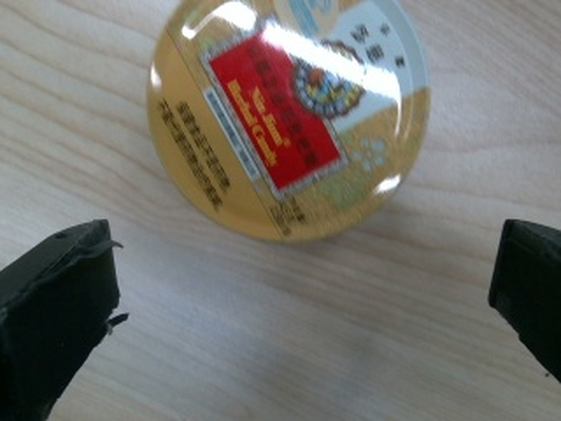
the point at (291,292) distance to camera: 13 cm
larger camera distance the point at (144,48) or the point at (293,55): The point at (144,48)
depth difference (the point at (551,121) farther than the round yellow tin seen at (291,120)): 2 cm
